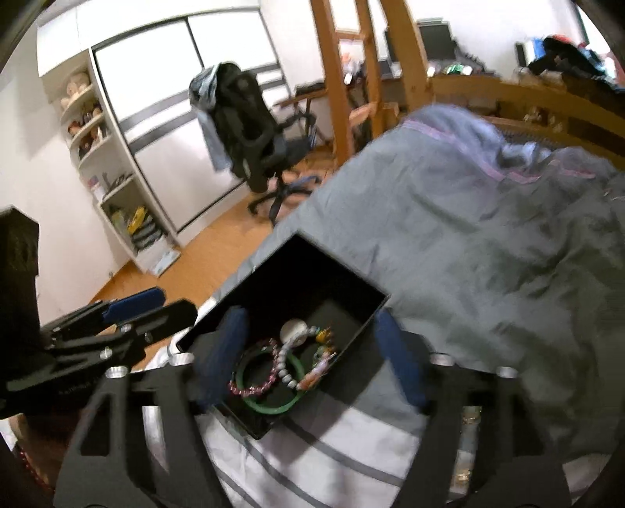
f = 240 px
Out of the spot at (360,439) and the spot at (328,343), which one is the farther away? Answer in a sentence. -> The spot at (328,343) is more distant.
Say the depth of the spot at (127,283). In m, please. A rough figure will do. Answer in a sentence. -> I'd estimate 1.6 meters.
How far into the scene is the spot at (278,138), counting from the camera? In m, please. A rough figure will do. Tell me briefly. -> 1.3 meters, roughly.
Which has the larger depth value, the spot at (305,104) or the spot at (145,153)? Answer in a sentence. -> The spot at (305,104), it's more distant.
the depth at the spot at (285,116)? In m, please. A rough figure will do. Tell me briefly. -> Around 2.1 meters.
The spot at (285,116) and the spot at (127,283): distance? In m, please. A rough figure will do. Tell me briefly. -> Approximately 2.1 meters.
